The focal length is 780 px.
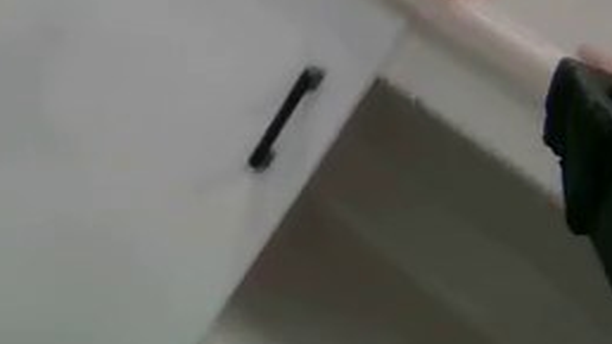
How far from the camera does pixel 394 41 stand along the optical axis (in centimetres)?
60.3

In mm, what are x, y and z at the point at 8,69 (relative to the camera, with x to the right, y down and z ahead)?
(-314, -106, 772)

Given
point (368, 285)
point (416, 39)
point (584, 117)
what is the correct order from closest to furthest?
point (584, 117), point (416, 39), point (368, 285)

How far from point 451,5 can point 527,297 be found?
0.584 metres

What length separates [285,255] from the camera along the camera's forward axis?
2.940 feet

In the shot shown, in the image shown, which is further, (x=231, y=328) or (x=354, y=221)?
(x=354, y=221)

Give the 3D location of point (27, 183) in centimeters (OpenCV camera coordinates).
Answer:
(-29.2, 1.4, 77.6)

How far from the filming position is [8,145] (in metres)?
0.782

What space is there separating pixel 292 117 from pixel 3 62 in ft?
1.114

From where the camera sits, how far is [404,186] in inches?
42.21

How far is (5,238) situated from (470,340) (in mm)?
551

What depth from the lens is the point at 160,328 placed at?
724 mm

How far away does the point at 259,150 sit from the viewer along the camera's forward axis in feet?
2.114

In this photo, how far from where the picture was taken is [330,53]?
626mm

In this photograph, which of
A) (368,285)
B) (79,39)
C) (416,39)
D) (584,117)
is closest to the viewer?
(584,117)

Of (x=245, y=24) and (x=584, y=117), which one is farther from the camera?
(x=245, y=24)

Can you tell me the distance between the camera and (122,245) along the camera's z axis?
73.3 centimetres

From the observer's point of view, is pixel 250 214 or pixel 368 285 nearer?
pixel 250 214

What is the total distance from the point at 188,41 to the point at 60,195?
0.712 ft

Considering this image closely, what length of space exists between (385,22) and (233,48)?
136 mm

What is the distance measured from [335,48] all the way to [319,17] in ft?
0.095

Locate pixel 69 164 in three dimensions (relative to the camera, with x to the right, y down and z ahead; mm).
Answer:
(-238, -6, 749)

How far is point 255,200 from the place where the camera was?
668 mm
